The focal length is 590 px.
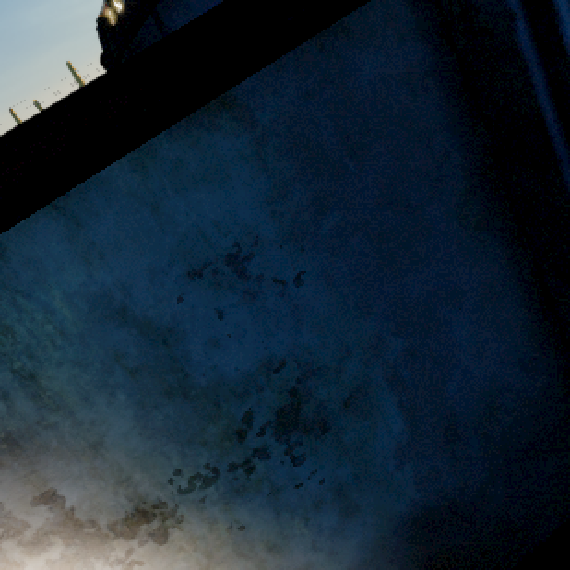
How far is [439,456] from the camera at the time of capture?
3097 millimetres

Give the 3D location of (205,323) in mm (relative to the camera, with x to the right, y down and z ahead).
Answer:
(-336, 172, 2497)

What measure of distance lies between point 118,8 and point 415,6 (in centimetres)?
1630

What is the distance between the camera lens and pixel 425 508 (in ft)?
10.3

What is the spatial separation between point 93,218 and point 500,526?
2830mm

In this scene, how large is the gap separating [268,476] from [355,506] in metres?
0.54

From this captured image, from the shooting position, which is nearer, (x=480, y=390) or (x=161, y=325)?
(x=161, y=325)

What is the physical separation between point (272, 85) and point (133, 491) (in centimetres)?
180

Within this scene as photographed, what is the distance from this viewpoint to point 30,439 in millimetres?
2333

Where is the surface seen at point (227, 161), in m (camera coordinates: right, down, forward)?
(-0.23, -0.49, 2.40)

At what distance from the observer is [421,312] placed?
2873 mm

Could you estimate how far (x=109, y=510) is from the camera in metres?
2.51

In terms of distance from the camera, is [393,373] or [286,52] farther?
[393,373]

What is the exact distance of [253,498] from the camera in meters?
2.75

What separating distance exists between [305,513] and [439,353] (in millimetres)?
1050

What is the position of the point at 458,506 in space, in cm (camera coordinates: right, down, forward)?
(97, 125, 322)

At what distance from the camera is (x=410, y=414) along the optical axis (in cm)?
297

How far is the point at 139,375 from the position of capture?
8.00 ft

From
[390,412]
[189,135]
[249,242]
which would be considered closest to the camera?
[189,135]

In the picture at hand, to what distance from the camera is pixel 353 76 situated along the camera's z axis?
8.26 ft

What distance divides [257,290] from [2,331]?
3.30 feet

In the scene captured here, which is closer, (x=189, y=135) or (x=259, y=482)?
(x=189, y=135)

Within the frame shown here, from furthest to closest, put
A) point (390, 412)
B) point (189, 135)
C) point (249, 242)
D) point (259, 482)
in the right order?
point (390, 412) > point (259, 482) > point (249, 242) > point (189, 135)
